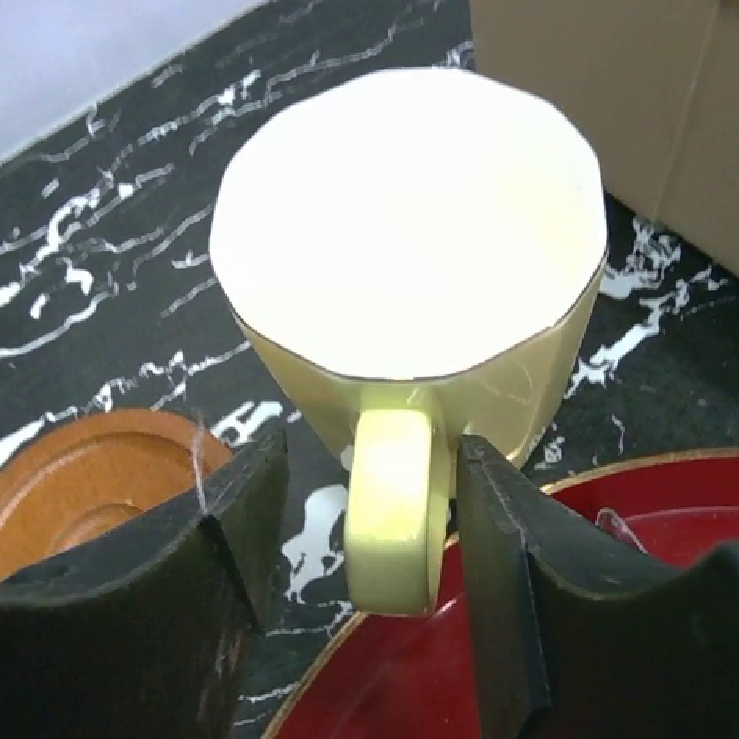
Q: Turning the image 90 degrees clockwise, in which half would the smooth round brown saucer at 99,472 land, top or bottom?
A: top
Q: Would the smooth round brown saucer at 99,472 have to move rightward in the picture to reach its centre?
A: yes
